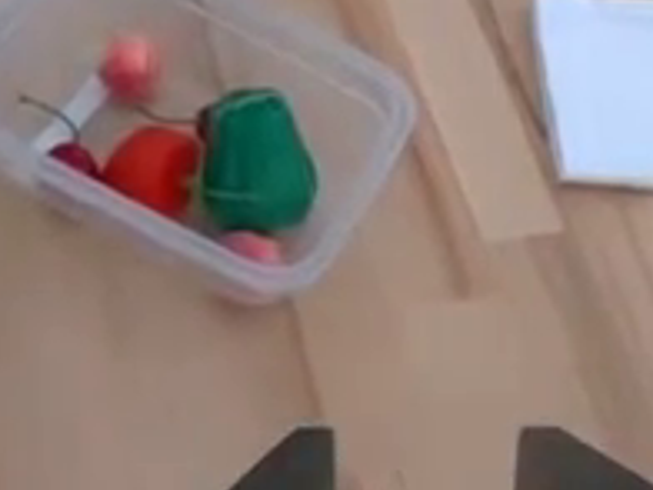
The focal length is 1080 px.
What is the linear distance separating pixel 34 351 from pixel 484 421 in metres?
0.180

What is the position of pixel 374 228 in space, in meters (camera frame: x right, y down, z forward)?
(0.021, -0.007, 0.474)

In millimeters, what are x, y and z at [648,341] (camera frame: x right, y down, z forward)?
(140, 42, 468)

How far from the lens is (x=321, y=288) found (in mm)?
453

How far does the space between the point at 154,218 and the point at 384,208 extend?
0.121 m

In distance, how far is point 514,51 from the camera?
0.546m

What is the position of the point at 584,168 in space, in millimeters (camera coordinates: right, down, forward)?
(121, -36, 505)

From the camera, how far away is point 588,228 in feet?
1.625

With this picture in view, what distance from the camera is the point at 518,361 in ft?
1.481

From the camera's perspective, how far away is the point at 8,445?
0.395 metres

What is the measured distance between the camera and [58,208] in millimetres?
450

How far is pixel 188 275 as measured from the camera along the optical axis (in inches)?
17.53

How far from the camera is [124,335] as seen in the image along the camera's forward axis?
42.6 centimetres

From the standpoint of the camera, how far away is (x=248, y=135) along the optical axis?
43.0cm
